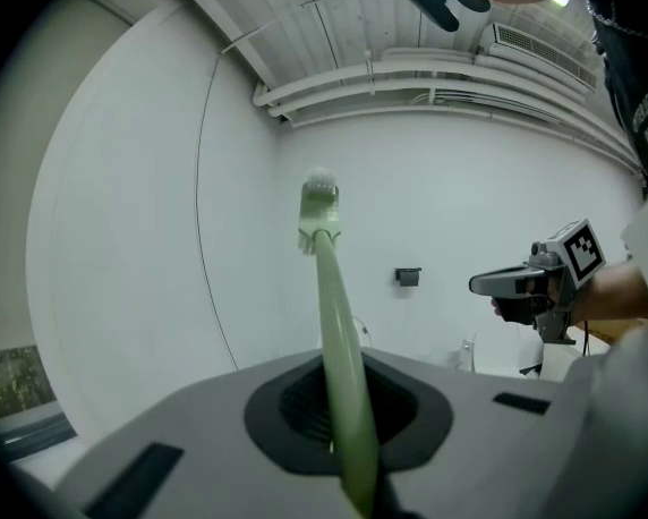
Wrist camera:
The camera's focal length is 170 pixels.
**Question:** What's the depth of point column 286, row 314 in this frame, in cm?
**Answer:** The camera is separated from point column 286, row 314 by 150cm.

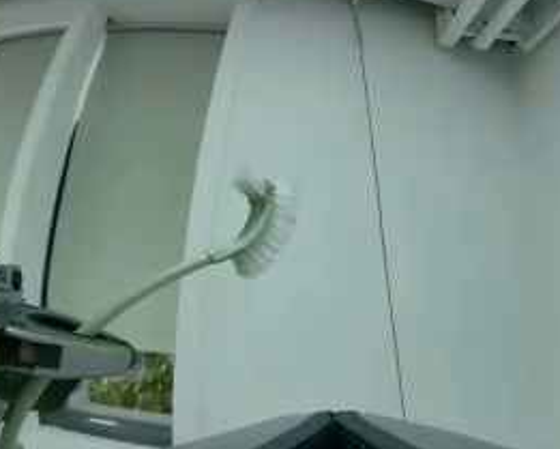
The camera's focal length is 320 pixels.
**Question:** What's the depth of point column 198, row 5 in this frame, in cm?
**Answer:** The camera is separated from point column 198, row 5 by 154cm.

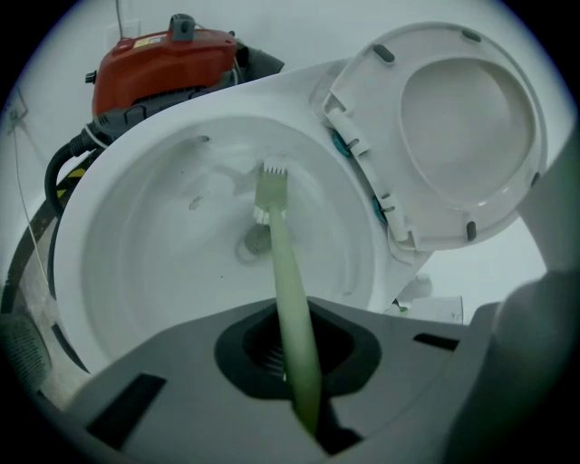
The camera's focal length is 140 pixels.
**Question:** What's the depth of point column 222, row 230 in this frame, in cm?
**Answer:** The camera is separated from point column 222, row 230 by 23cm.

